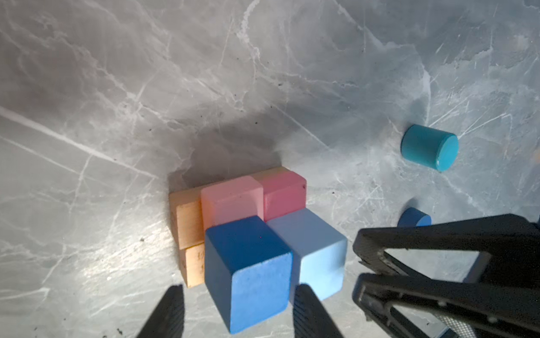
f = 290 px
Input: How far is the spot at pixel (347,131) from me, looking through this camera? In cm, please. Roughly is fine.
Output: 22
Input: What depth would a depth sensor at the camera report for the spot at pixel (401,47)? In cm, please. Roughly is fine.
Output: 22
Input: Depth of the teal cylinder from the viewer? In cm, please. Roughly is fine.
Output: 24
